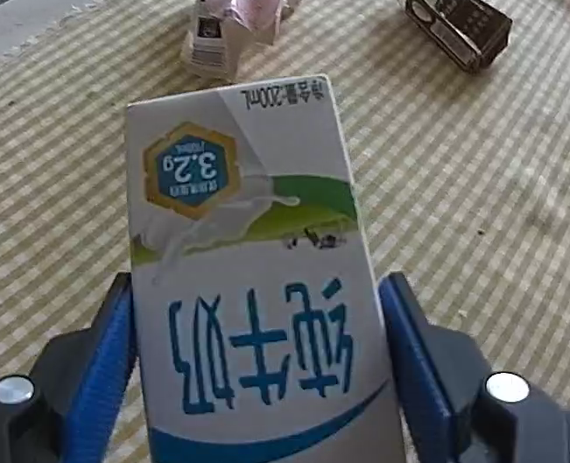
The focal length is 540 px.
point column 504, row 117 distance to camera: 32cm
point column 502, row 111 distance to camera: 33cm
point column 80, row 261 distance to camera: 24cm
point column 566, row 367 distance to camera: 25cm
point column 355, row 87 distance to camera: 32cm
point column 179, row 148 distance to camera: 12cm
